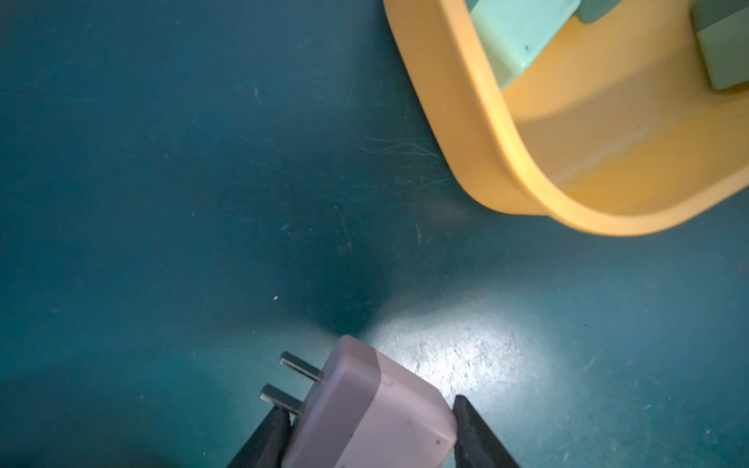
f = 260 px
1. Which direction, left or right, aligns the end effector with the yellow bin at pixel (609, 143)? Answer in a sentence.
To center on the yellow bin at pixel (609, 143), the arm must translate right.
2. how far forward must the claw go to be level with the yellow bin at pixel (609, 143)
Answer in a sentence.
The yellow bin at pixel (609, 143) lies ahead of the gripper tips, along the gripper axis, by 0.087 m.
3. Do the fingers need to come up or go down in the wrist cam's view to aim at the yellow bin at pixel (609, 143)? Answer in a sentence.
In the wrist camera image, pointing straight at the yellow bin at pixel (609, 143) requires the gripper to move up.
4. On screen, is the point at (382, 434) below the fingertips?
Yes.
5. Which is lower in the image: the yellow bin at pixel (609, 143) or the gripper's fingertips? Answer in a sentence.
In the image, the gripper's fingertips appear lower than the yellow bin at pixel (609, 143).
